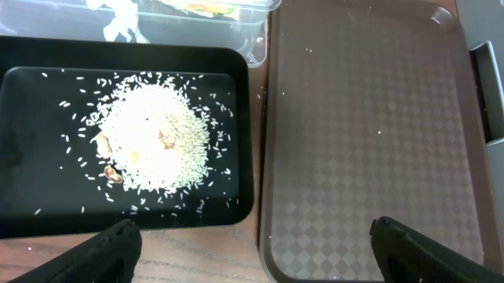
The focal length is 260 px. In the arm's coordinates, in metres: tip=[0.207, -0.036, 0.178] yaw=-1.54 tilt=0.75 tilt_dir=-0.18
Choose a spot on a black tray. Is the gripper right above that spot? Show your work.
Black tray: pixel (39, 185)
Spot straight below the gripper: (220, 220)
Gap right in the image ≈ -0.180 m
Gap up in the image ≈ 0.033 m
Image right, in the arm's axes = (cos(yaw), sin(yaw)) = (cos(-1.54), sin(-1.54)) = (0.031, -1.000)
Image up, in the arm's axes = (-sin(yaw), cos(yaw)) = (1.000, 0.031)
Move = gap right × image right + gap up × image up = -0.180 × (0.031, -1.000) + 0.033 × (1.000, 0.031) = (0.027, 0.181) m
Goal = tip + move = (0.207, -0.036) + (0.027, 0.181) = (0.234, 0.145) m
Length of the move = √(0.027² + 0.181²) = 0.183 m
Lined up (within 0.02 m)? 0.183 ≥ 0.02, so no
